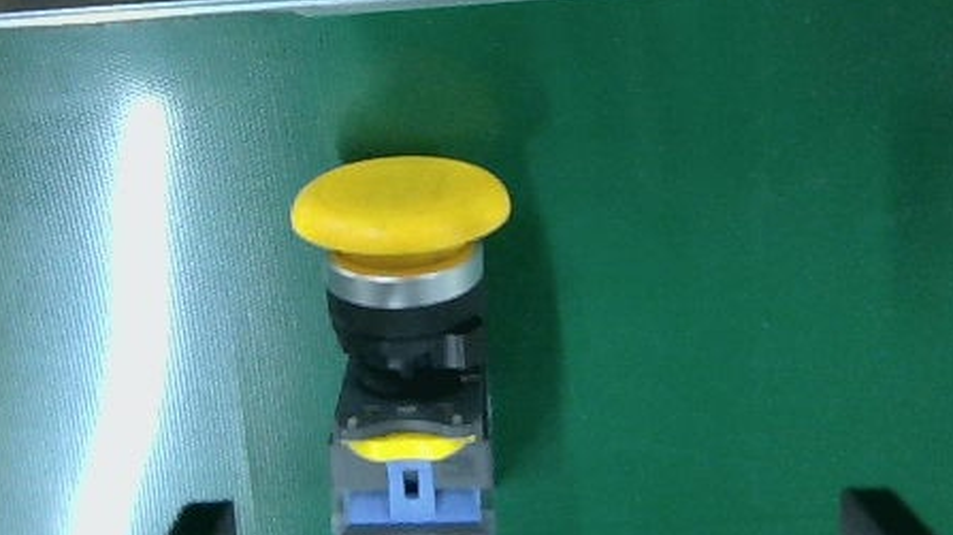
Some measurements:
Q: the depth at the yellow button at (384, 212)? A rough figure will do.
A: It's 17 cm away.
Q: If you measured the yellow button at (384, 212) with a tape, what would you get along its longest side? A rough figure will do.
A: About 4 cm.
